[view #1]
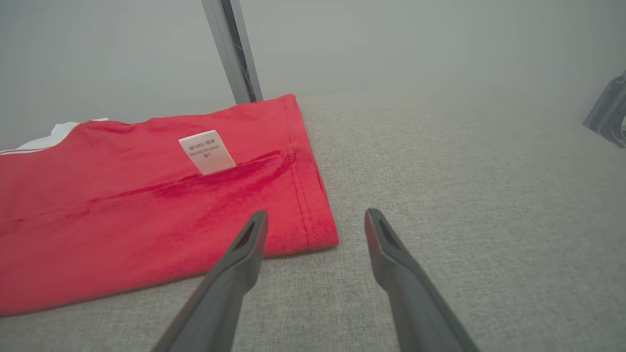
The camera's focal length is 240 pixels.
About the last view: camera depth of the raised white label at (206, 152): 16.4 cm
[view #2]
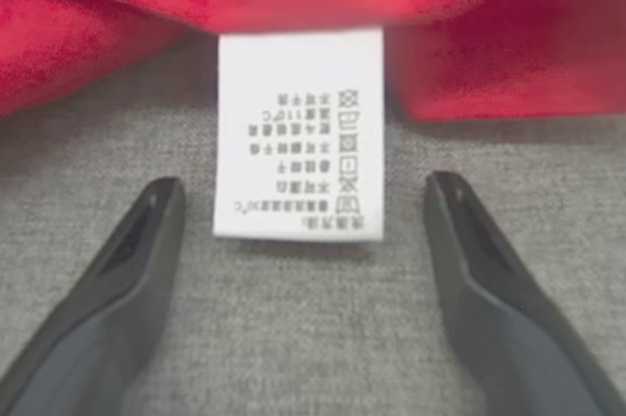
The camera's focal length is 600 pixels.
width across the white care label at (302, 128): 2.5 cm
